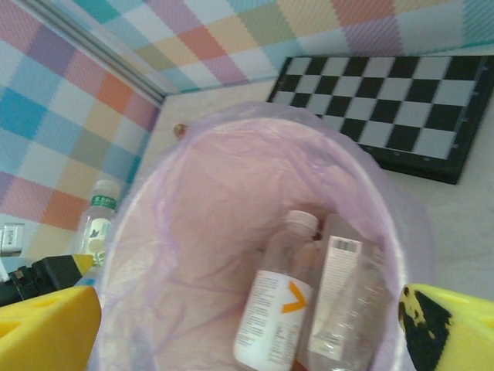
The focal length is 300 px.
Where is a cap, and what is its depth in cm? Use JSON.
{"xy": [296, 216], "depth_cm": 38.1}
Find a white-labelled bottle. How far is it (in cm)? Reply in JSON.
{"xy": [266, 339], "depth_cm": 31.8}
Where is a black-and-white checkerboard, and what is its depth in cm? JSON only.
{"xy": [412, 110], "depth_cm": 44.5}
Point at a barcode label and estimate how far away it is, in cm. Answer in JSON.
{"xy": [342, 243], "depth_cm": 34.1}
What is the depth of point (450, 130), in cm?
40.6
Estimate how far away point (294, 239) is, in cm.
37.1
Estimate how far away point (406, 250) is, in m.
0.170
